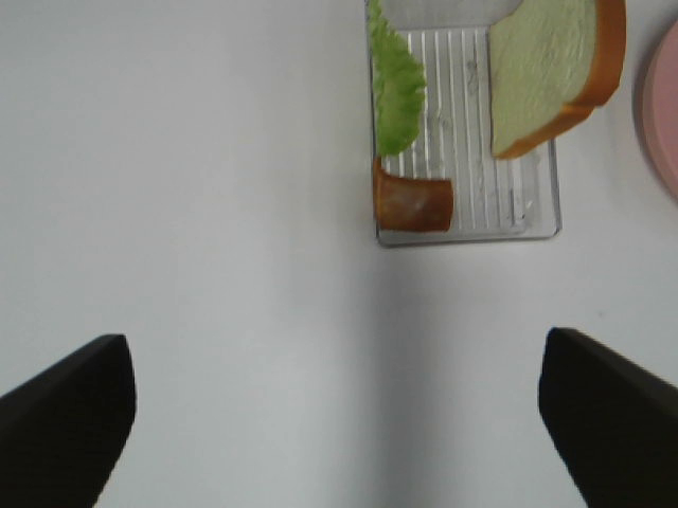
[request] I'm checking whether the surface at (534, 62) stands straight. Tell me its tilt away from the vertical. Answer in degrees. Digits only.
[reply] 6
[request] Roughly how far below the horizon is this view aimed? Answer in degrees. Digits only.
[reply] 87
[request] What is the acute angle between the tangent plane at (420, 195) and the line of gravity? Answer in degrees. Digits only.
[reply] 78
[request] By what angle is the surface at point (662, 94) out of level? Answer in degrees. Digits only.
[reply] 23
